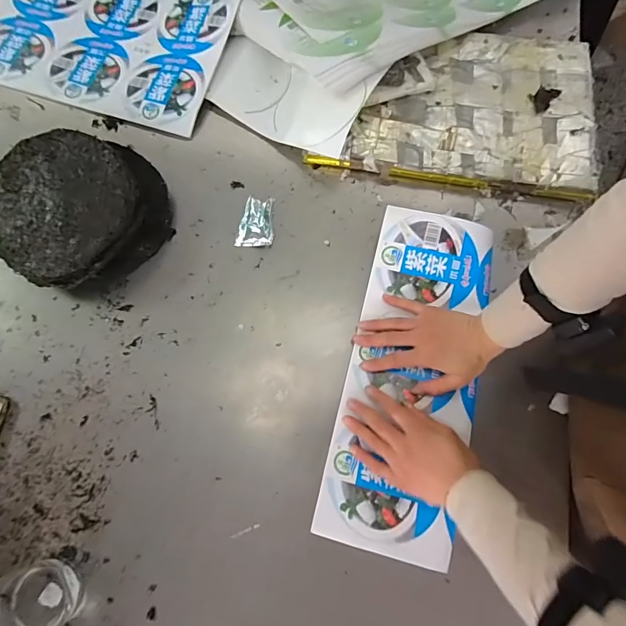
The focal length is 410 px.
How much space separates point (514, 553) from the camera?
37.4cm

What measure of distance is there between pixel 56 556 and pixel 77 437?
129 millimetres

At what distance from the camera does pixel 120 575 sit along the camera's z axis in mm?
495

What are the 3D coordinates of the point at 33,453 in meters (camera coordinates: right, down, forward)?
(-0.345, 0.172, 0.523)

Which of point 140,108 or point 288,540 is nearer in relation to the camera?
point 288,540

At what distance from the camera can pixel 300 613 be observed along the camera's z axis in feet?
1.601

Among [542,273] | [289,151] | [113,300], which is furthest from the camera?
[289,151]

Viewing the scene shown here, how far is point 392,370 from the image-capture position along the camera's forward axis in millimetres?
535

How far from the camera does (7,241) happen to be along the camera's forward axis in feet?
1.724

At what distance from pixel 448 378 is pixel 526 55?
56.4 centimetres

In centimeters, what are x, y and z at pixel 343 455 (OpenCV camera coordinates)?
(3.7, 16.9, 50.9)

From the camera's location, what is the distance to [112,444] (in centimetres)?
52.9

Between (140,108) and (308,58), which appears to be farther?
(140,108)

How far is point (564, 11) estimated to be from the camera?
2.350ft

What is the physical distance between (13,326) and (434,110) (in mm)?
689

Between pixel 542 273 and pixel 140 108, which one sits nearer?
pixel 542 273

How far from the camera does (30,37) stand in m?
0.676

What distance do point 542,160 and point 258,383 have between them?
53.6 cm

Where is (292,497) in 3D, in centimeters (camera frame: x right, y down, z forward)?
(-2.5, 22.4, 52.0)

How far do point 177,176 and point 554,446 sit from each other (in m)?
0.645

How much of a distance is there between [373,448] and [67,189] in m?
0.510

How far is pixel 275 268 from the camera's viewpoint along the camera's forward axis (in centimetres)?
59.1

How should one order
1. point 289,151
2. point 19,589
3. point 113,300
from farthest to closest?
point 289,151
point 113,300
point 19,589
